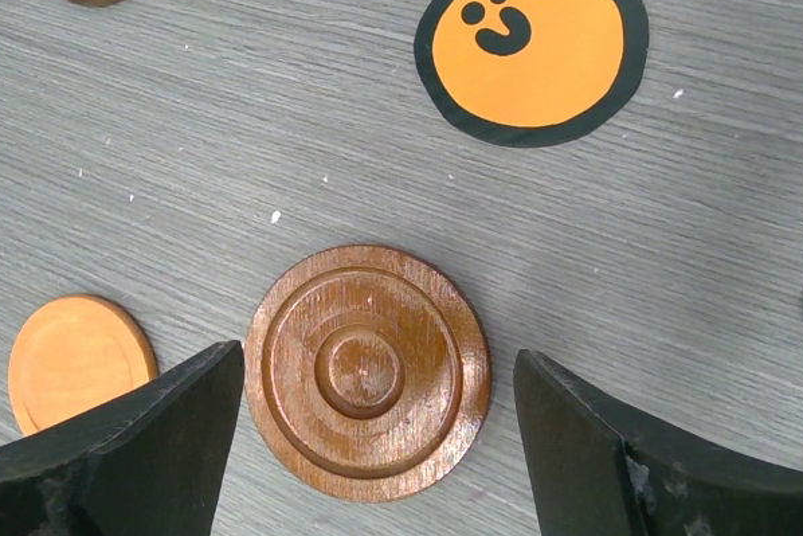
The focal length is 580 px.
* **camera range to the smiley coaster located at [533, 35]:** 23.2 centimetres
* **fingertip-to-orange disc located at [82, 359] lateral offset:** left 15.0 centimetres
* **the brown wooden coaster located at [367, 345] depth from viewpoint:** 24.8 centimetres
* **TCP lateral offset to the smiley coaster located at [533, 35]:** right 6.2 centimetres
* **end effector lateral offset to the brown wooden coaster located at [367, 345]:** left 0.5 centimetres
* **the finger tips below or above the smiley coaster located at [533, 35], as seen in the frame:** below
